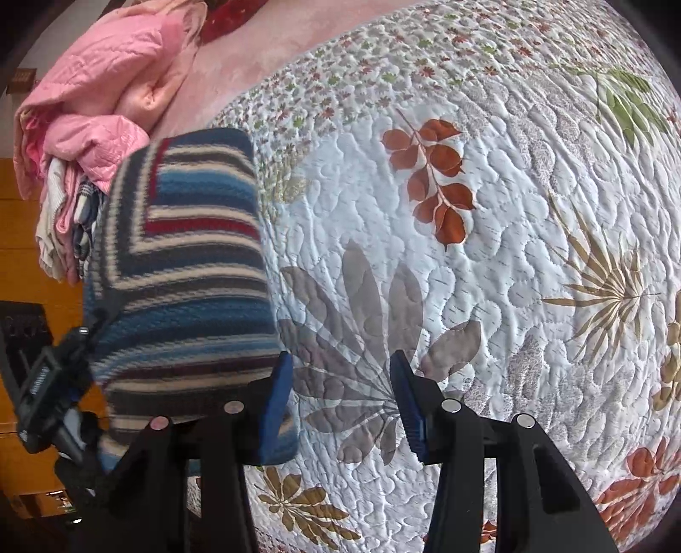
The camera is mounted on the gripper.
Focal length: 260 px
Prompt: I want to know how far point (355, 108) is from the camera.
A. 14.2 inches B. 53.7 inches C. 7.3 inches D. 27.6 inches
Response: C.

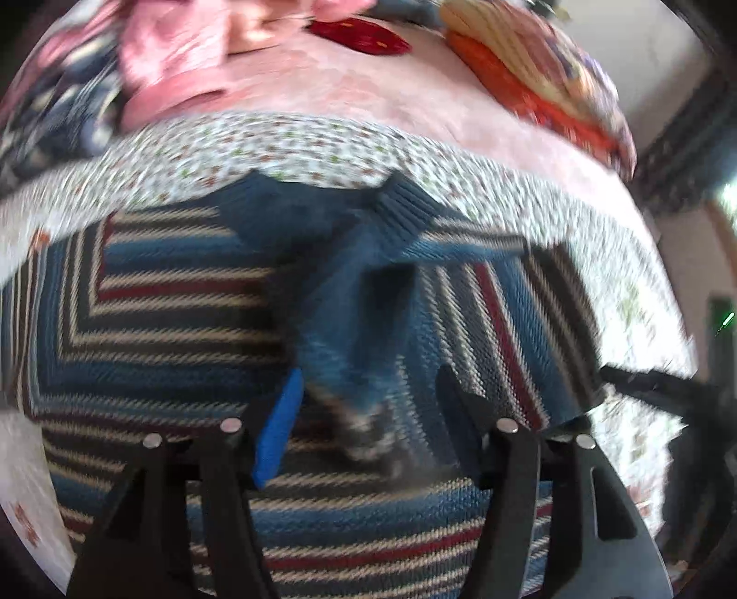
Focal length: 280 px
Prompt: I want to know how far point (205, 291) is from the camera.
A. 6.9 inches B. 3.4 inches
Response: A.

